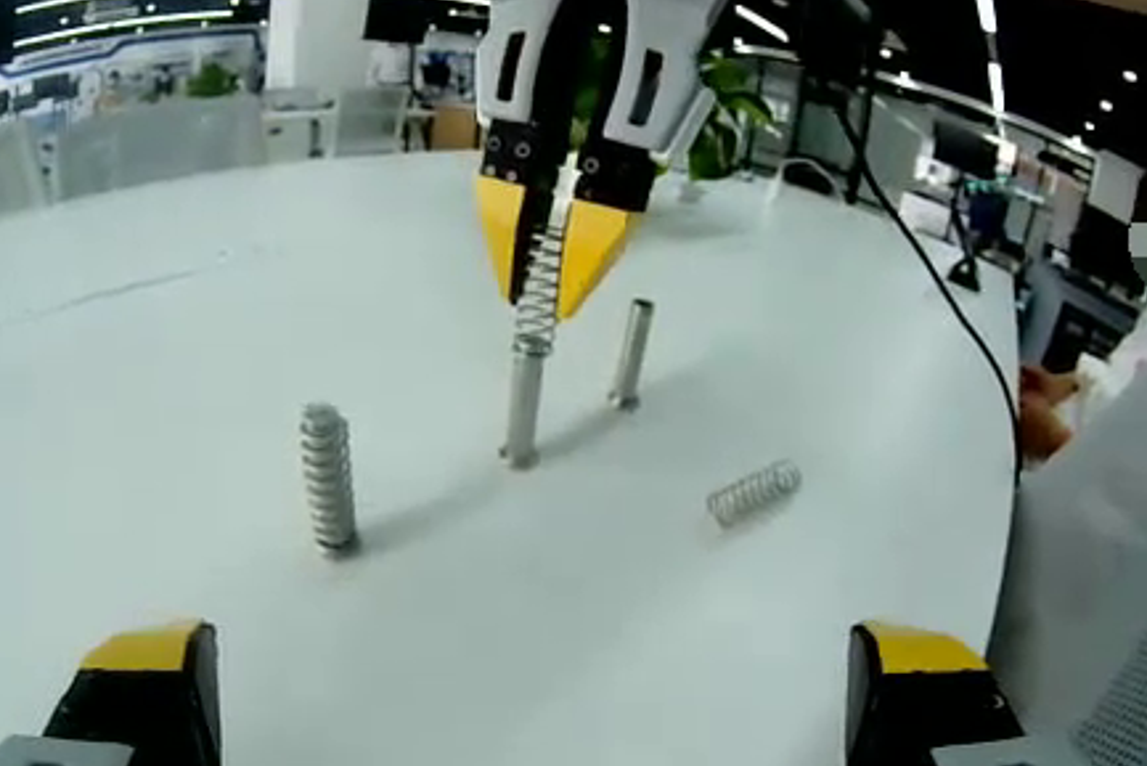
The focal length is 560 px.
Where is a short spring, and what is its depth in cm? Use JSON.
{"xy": [536, 308], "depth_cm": 21.1}
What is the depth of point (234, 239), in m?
0.517
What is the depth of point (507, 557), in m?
0.201
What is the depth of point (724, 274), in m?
0.556
